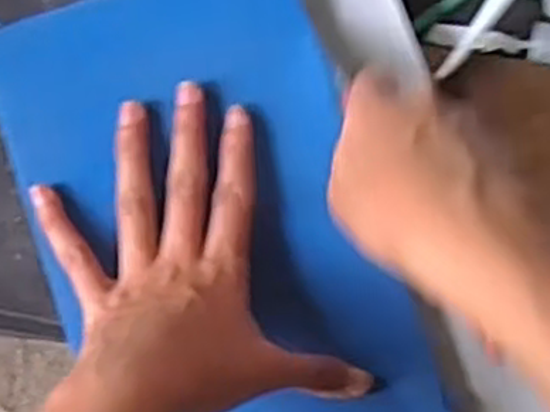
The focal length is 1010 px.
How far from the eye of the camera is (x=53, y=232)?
17.51 inches

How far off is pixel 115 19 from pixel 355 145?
6.18 inches

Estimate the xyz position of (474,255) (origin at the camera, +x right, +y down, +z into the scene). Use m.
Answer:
(0.061, 0.016, 0.314)

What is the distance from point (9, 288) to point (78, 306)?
0.199ft

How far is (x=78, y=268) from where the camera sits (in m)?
0.437

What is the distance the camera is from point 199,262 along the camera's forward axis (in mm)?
434

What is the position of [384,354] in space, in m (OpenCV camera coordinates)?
(0.048, 0.065, 0.440)

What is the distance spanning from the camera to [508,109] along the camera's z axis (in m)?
0.503

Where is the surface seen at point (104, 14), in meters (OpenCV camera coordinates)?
(-0.083, -0.092, 0.488)

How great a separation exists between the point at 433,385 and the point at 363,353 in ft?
0.109

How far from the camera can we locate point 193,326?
393 millimetres

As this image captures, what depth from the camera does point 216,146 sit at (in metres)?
0.465

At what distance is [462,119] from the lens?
19.56 inches

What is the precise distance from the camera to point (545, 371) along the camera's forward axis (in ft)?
0.955

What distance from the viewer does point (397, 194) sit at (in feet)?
1.167
